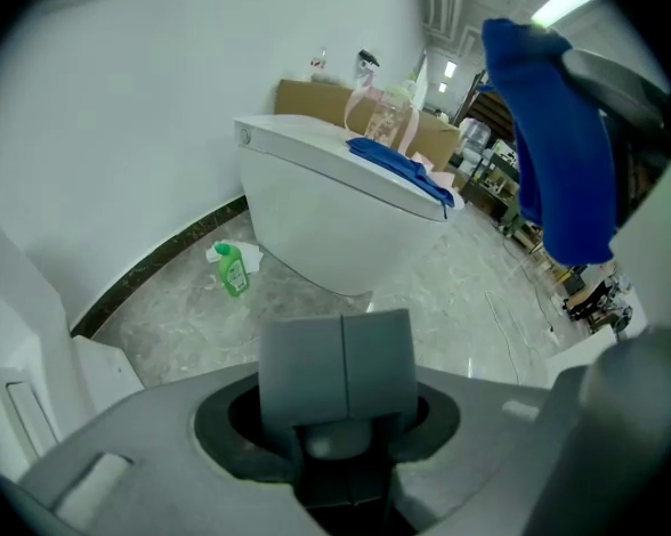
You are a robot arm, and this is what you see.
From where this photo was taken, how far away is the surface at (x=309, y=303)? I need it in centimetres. 63.3
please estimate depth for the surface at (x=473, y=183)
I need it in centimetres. 223.1
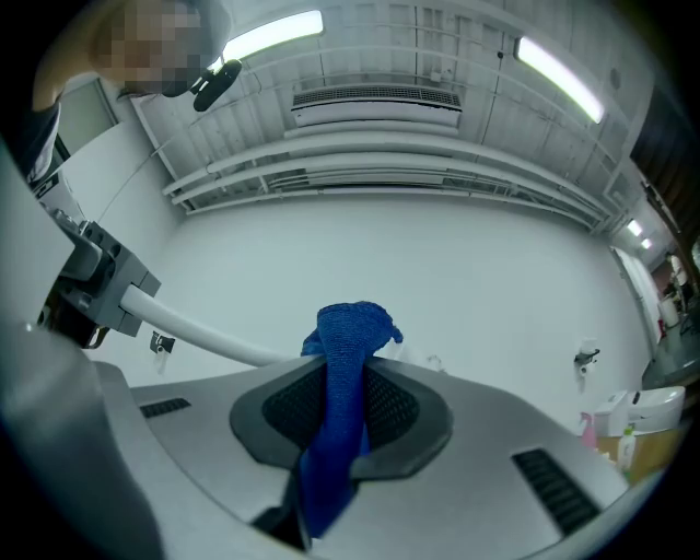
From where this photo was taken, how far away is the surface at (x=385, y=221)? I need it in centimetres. 120.2
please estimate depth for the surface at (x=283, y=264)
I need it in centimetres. 105.8
